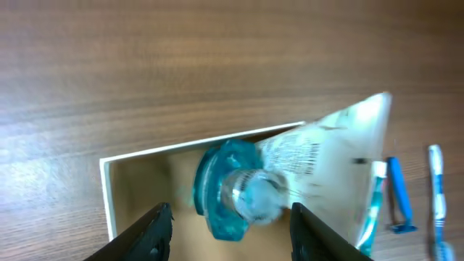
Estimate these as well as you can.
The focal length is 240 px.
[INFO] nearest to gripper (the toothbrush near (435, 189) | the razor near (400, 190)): the razor
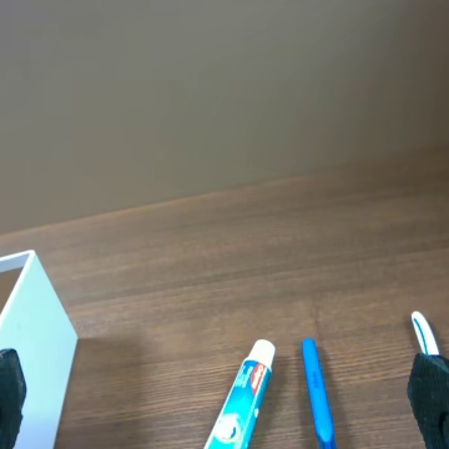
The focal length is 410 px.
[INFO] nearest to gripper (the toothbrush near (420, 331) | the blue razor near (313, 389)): the blue razor
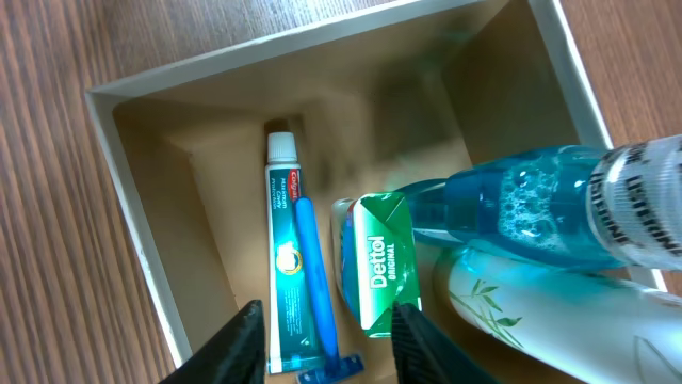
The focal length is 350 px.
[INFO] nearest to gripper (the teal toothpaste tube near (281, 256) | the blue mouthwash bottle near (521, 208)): the blue mouthwash bottle
